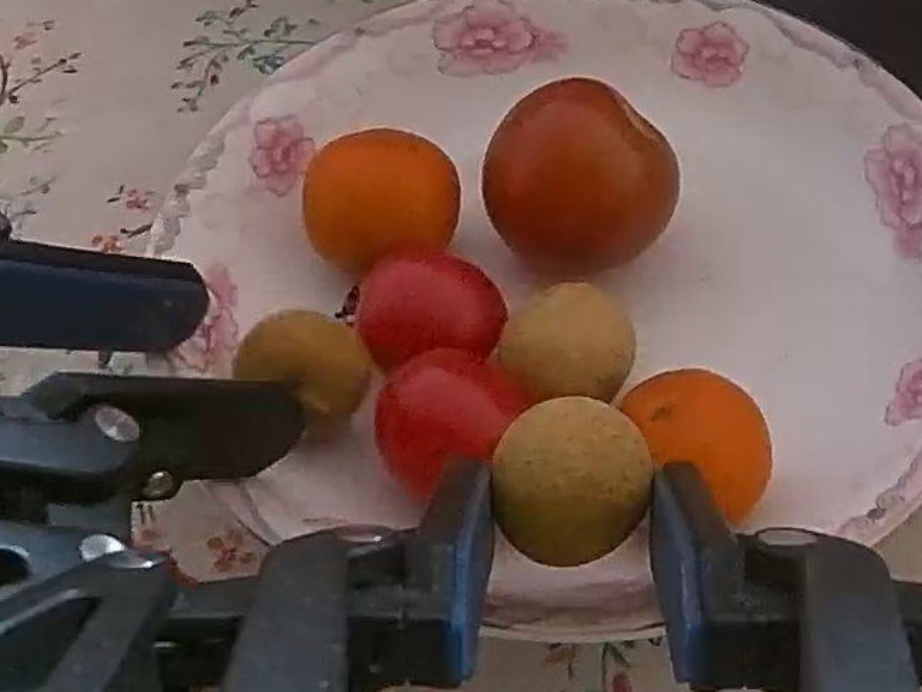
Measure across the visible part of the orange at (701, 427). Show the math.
True size ≈ 2.9 cm
Edge pixels: (642, 380), (767, 481)
Size in the image = √((767 - 642)² + (481 - 380)²) = 161 px
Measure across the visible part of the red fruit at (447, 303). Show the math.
True size ≈ 3.0 cm
Edge pixels: (355, 317), (500, 295)
Size in the image = √((500 - 355)² + (317 - 295)²) = 147 px
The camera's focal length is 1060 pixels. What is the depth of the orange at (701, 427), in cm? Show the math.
Distance from the camera = focal length × true size / size in the image = 1060 × 2.9 / 161 = 19.1 cm
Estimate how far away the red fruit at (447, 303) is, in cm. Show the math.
Distance from the camera = focal length × true size / size in the image = 1060 × 3.0 / 147 = 21.6 cm
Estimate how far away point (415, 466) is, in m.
0.19
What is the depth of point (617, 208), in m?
0.22
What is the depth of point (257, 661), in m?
0.07
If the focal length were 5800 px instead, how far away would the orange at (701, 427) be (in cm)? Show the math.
Distance from the camera = focal length × true size / size in the image = 5800 × 2.9 / 161 = 104.5 cm
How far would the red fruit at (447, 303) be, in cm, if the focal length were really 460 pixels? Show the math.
Distance from the camera = focal length × true size / size in the image = 460 × 3.0 / 147 = 9.4 cm
